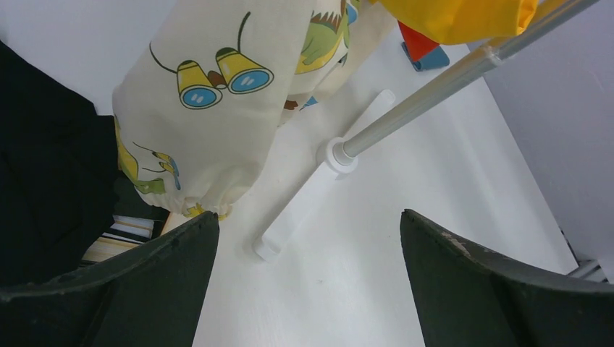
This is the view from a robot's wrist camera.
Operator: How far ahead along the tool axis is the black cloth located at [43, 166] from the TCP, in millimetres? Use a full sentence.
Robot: Along where the gripper points, the separation between its tips and the black cloth located at [43, 166] is 87 millimetres.
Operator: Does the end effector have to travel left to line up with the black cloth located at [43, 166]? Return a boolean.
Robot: True
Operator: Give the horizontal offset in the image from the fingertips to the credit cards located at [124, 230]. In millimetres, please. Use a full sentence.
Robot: Taken left-right from the claw, the credit cards located at [124, 230] is located 163 millimetres left.
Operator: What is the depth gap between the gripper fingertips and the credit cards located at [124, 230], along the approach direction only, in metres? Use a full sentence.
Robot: Measured along the approach axis, the fingertips are short of the credit cards located at [124, 230] by 0.056 metres.
